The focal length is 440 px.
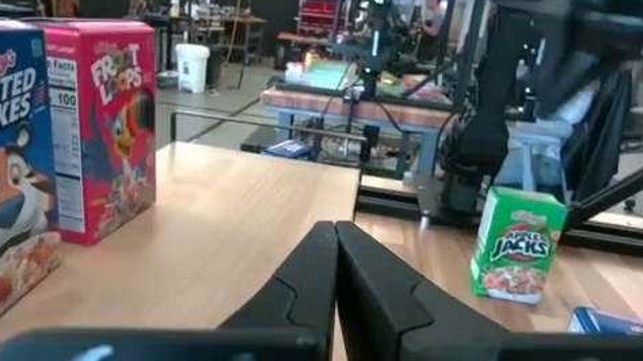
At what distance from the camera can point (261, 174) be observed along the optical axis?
0.397 m

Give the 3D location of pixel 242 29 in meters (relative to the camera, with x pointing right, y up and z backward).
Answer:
(-1.056, 2.005, -5.708)

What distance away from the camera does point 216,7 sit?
5392mm

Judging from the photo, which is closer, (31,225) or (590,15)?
(31,225)

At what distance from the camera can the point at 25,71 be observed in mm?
180

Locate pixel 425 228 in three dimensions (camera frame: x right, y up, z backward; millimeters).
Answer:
(158, -73, -685)

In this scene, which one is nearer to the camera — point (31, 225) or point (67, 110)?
point (31, 225)

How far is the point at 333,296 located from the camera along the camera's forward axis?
6.9 cm

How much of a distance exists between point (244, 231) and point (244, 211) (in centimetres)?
3.0

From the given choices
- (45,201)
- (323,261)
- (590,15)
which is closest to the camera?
(323,261)

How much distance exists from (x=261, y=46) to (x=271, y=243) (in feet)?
19.288

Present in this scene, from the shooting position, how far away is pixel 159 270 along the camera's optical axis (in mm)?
235

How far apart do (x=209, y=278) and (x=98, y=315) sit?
5.7cm

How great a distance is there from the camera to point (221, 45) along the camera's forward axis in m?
5.593

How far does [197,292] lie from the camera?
223 millimetres

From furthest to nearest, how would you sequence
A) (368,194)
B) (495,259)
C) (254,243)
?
(368,194) > (495,259) > (254,243)

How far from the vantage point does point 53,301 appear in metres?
0.200

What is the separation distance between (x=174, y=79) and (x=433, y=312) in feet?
19.455

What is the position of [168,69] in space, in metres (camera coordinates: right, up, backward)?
(-2.008, 1.453, -5.623)

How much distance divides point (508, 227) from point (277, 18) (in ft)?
18.270

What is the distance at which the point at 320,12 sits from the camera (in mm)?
5499

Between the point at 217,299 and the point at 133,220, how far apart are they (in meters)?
0.102

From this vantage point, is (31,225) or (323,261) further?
(31,225)
